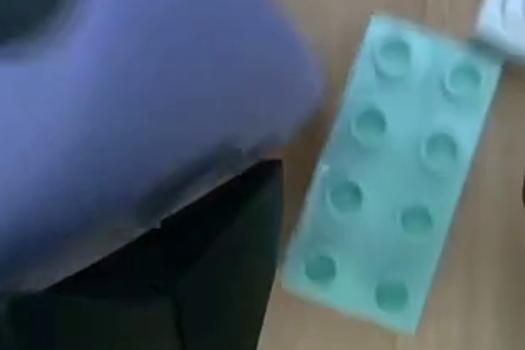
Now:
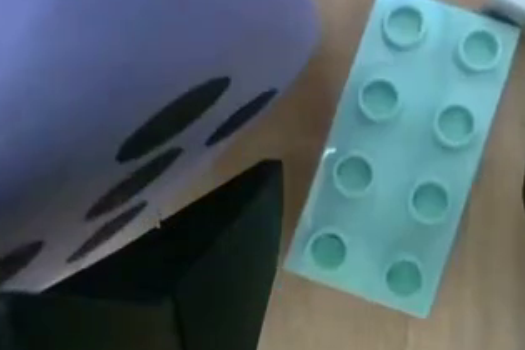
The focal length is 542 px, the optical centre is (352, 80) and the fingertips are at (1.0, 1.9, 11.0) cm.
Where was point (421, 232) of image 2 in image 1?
[408, 251]
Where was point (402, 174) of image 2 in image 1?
[391, 197]
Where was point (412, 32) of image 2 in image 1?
[401, 64]
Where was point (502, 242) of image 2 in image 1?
[485, 260]
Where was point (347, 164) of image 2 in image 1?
[338, 189]
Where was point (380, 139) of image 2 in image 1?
[370, 164]
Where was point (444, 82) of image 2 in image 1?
[430, 110]
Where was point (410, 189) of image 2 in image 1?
[398, 211]
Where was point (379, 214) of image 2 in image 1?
[368, 235]
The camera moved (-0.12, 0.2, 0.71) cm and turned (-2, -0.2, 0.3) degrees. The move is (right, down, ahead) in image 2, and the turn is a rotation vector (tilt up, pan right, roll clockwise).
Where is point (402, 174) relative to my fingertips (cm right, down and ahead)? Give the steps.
In image 1: (391, 197)
Lens distortion: small
Without the rotation = (391, 197) rotated by (2, 0.2, -0.3) degrees = (393, 177)
Parallax in x = 393 − 402 = -9 px, too small to triangulate
Estimated depth ≈ 10.8 cm
Right of the camera = (x − centre x) × depth / focal length = (402 − 352) × 10.8 / 542 = 1.0 cm
Down from the camera = (y − centre y) × depth / focal length = (174 − 80) × 10.8 / 542 = 1.9 cm
Offset = (right, down, depth) − fingertips = (1.0, 1.9, 10.8) − (1.0, 1.9, 11.0) = (0.0, 0.0, -0.2) cm
Between the fingers? yes
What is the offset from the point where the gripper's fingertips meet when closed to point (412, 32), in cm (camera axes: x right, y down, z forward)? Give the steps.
In image 1: (401, 64)
Lens distortion: small
Without the rotation = (401, 64) rotated by (2, 0.2, -0.3) degrees = (403, 45)
Parallax in y = 45 − 32 = 13 px
Pixels from centre = 45 − 80 = -35 px
Depth = (focal length × move down − pixels from centre × move ahead) / parallax = (542 × 0.2 − (-35) × 0.71) / 13 = (108.4 − (-24.85)) / 13 = 133.25 / 13 = 10.2 cm
Right of the camera = (x − centre x) × depth / focal length = (412 − 352) × 10.2 / 542 = 1.1 cm
Down from the camera = (y − centre y) × depth / focal length = (32 − 80) × 10.2 / 542 = -0.9 cm
Offset = (right, down, depth) − fingertips = (1.1, -0.9, 10.2) − (1.0, 1.9, 11.0) = (0.1, -2.8, -0.8) cm
Between the fingers? no
